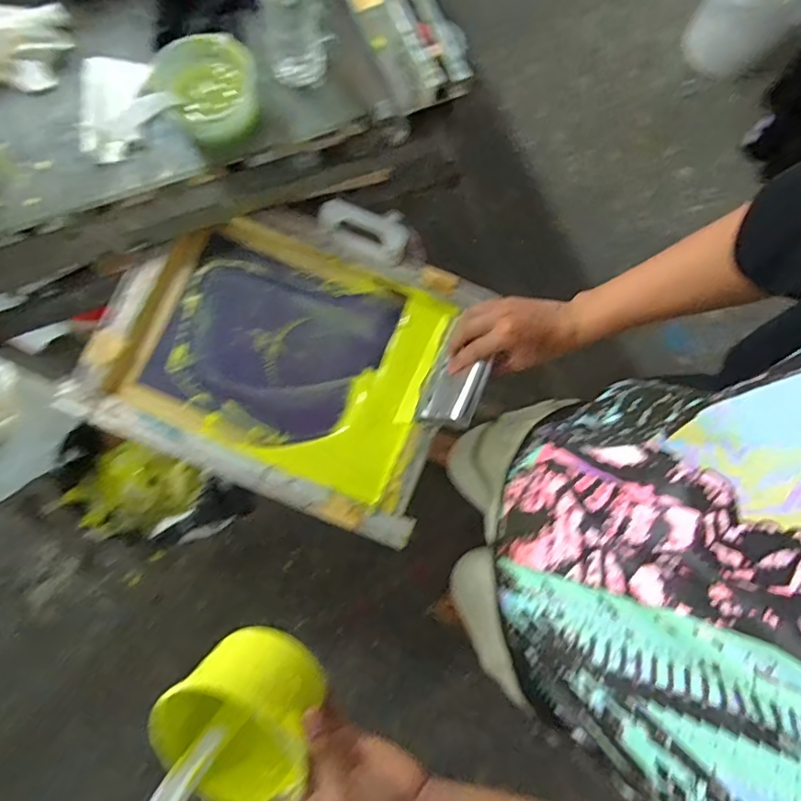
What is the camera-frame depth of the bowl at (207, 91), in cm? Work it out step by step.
Opposite edges: (140, 93), (259, 93)
Actual span parallel to the image plane ~ 14.6 cm
Apparent span = 259 - 140 = 119 px
Focal length ~ 520 px
Distance = focal length * actual span / apparent span = 520 * 14.6 / 119 = 63.8 cm
